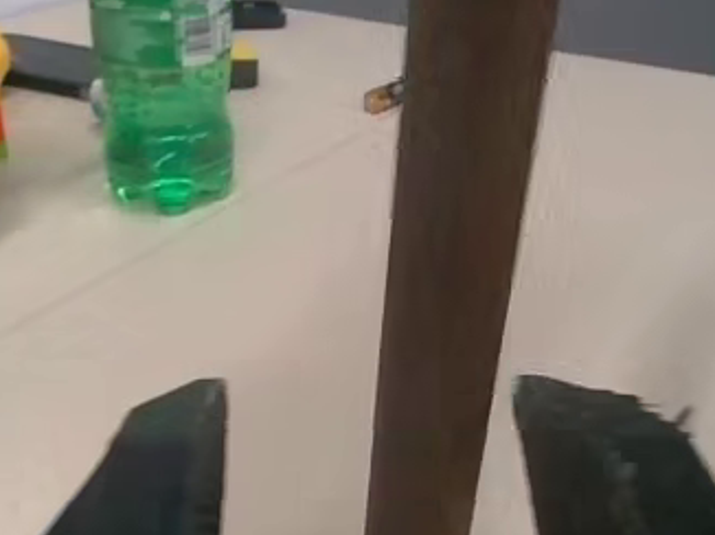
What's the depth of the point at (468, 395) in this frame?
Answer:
83 mm
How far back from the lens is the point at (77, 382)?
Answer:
276 mm
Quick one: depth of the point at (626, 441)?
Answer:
83 mm
